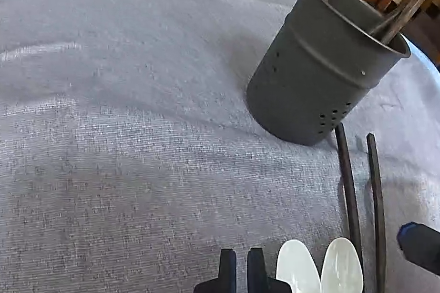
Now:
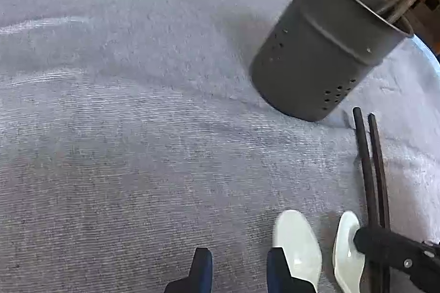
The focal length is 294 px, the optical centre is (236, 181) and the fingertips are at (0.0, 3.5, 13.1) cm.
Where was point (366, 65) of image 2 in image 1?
[361, 87]
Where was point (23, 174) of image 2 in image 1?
[19, 205]
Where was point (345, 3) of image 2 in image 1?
[337, 24]
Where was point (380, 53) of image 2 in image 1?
[375, 75]
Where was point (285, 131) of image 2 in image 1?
[280, 157]
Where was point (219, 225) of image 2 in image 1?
[212, 255]
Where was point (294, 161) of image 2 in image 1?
[290, 188]
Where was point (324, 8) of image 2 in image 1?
[316, 31]
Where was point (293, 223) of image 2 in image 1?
[294, 253]
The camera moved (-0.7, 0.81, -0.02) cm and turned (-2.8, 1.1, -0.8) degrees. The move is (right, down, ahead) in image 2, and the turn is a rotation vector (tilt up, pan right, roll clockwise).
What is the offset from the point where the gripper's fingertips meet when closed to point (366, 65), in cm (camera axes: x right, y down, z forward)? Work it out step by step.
Match in image 1: (361, 87)
Lens distortion: too large to triangulate
Depth by eye ≈ 15.7 cm
Right of the camera ≈ 8.0 cm
Down from the camera ≈ -7.2 cm
From the fingertips = (right, down, depth) - fingertips = (8.0, -7.2, 15.7) - (0.0, 3.5, 13.1) = (8.0, -10.7, 2.6) cm
Between the fingers? no
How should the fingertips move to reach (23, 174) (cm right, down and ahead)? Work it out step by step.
Match in image 1: (19, 205)
Lens distortion: too large to triangulate
Depth by eye ≈ 11.1 cm
Right of the camera ≈ -10.0 cm
Down from the camera ≈ -0.4 cm
From the fingertips = (right, down, depth) - fingertips = (-10.0, -0.4, 11.1) - (0.0, 3.5, 13.1) = (-10.0, -3.9, -2.0) cm
Between the fingers? no
